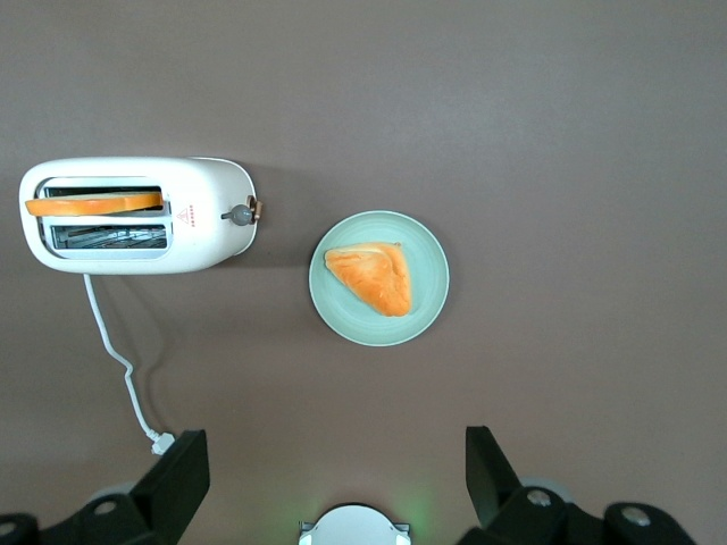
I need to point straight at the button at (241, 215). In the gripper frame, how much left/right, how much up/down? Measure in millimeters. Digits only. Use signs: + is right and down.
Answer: [-136, -75]
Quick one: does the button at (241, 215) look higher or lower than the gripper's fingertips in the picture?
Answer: higher
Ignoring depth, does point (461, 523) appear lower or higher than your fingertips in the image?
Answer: lower
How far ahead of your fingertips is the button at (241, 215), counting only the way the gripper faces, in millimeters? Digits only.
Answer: 351
